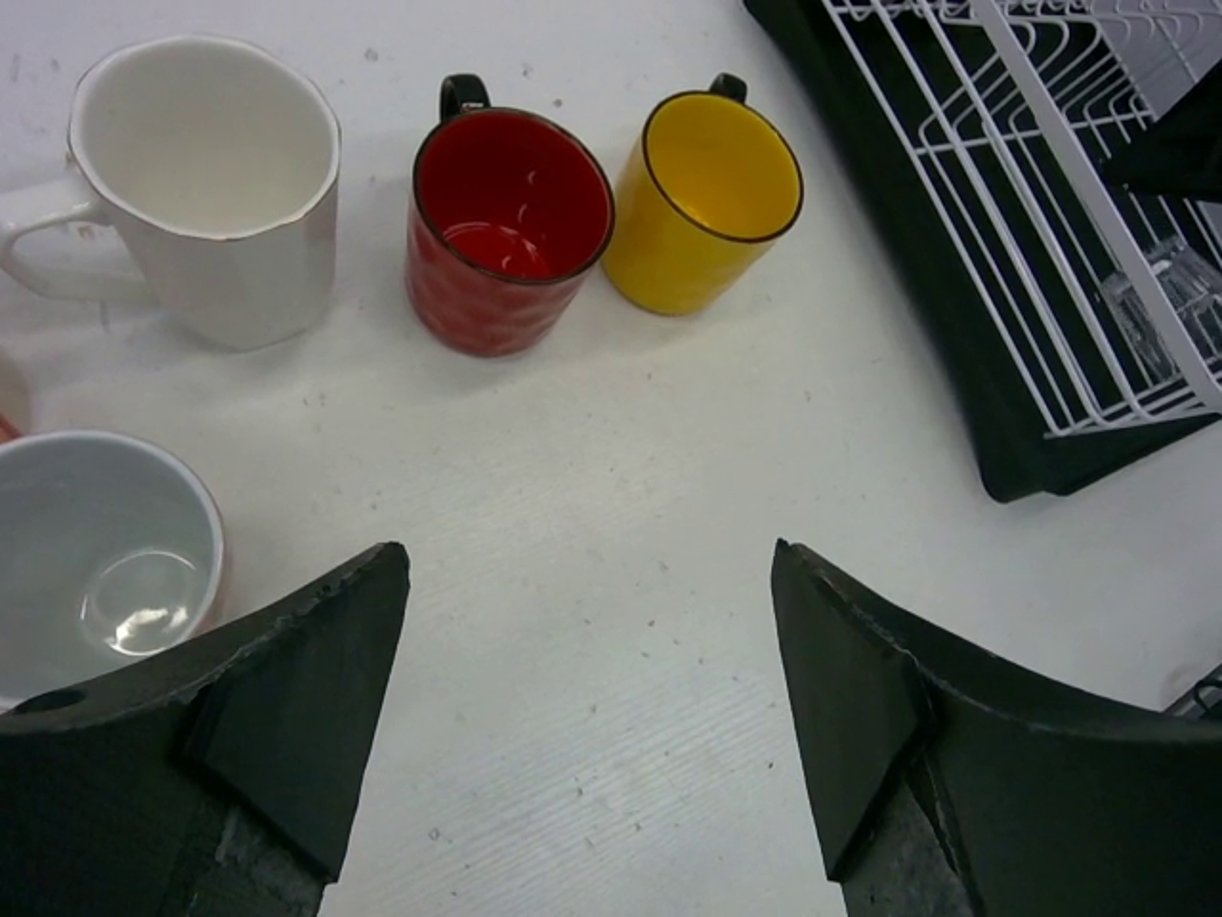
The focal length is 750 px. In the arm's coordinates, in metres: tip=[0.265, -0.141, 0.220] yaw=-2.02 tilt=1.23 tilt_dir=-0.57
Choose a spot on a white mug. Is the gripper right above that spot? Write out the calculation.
White mug: at (201, 142)
Spot straight below the gripper: (450, 680)
Gap right in the image: about -0.119 m
Gap up in the image: about 0.182 m
Image right, in the arm's axes = (cos(yaw), sin(yaw)) = (cos(-2.02), sin(-2.02)) = (-0.434, -0.901)
Image up, in the arm's axes = (-sin(yaw), cos(yaw)) = (0.901, -0.434)
Move = gap right * image right + gap up * image up = -0.119 * (-0.434, -0.901) + 0.182 * (0.901, -0.434) = (0.216, 0.028) m
Target = tip + move = (0.265, -0.141) + (0.216, 0.028) = (0.481, -0.113) m
Distance to move = sqrt(0.216^2 + 0.028^2) = 0.218 m
Lined up (within 0.02 m)? 0.218 >= 0.02, so no
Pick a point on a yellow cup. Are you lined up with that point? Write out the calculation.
Yellow cup: at (711, 182)
Spot straight below the gripper: (450, 680)
Gap right in the image: about 0.116 m
Gap up in the image: about 0.267 m
Image right, in the arm's axes = (cos(yaw), sin(yaw)) = (cos(-2.02), sin(-2.02)) = (-0.434, -0.901)
Image up, in the arm's axes = (-sin(yaw), cos(yaw)) = (0.901, -0.434)
Move = gap right * image right + gap up * image up = 0.116 * (-0.434, -0.901) + 0.267 * (0.901, -0.434) = (0.190, -0.220) m
Target = tip + move = (0.265, -0.141) + (0.190, -0.220) = (0.455, -0.361) m
Distance to move = sqrt(0.190^2 + (-0.220)^2) = 0.291 m
Lined up (within 0.02 m)? 0.291 >= 0.02, so no
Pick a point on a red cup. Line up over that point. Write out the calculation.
Red cup: at (510, 220)
Spot straight below the gripper: (450, 680)
Gap right in the image: about 0.009 m
Gap up in the image: about 0.226 m
Image right, in the arm's axes = (cos(yaw), sin(yaw)) = (cos(-2.02), sin(-2.02)) = (-0.434, -0.901)
Image up, in the arm's axes = (-sin(yaw), cos(yaw)) = (0.901, -0.434)
Move = gap right * image right + gap up * image up = 0.009 * (-0.434, -0.901) + 0.226 * (0.901, -0.434) = (0.200, -0.106) m
Target = tip + move = (0.265, -0.141) + (0.200, -0.106) = (0.465, -0.247) m
Distance to move = sqrt(0.200^2 + (-0.106)^2) = 0.226 m
Lined up already (within 0.02 m)? 0.226 >= 0.02, so no
